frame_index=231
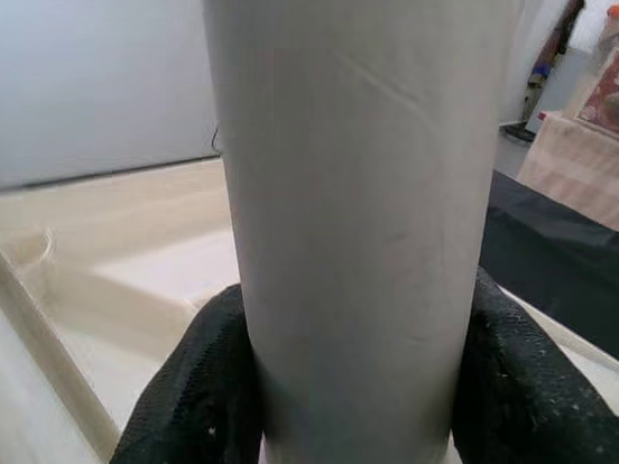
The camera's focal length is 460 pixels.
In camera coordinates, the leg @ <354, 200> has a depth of 5.4 centimetres.
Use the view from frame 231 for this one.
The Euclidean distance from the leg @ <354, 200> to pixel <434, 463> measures 5.0 centimetres.
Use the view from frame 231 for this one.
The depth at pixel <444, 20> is 5.0 centimetres.
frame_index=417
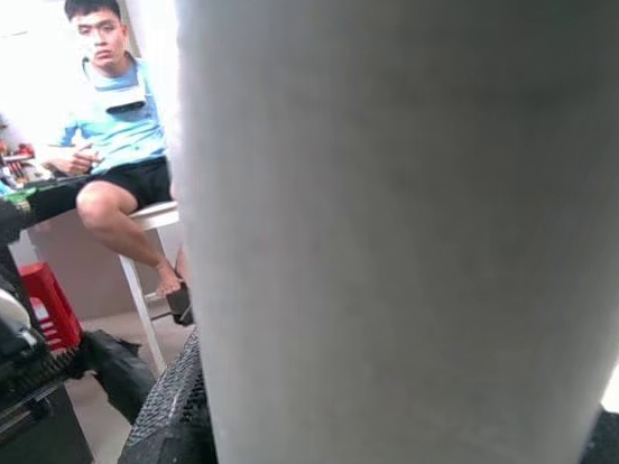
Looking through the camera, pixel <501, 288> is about 4.6 centimetres away.
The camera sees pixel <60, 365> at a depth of 19.9 centimetres.
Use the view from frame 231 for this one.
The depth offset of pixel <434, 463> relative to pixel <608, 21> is -95.7 centimetres.
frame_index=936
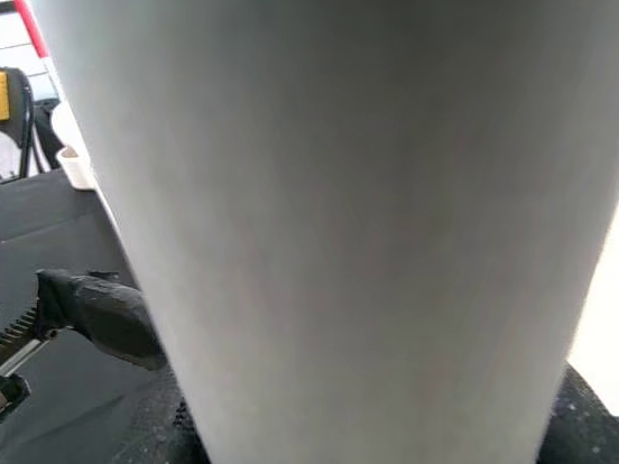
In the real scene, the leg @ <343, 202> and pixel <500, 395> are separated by 3.1 centimetres, point to point.
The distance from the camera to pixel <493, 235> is 4.0 centimetres.
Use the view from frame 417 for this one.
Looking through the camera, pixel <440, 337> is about 4.8 centimetres away.
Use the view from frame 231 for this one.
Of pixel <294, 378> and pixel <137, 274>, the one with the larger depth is pixel <137, 274>.
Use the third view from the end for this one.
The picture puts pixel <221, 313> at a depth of 7.4 centimetres.
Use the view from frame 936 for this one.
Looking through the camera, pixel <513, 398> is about 5.2 centimetres away.
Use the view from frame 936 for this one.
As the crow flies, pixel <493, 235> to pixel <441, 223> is 0.5 centimetres.
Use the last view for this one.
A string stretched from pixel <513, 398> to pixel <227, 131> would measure 4.3 centimetres.
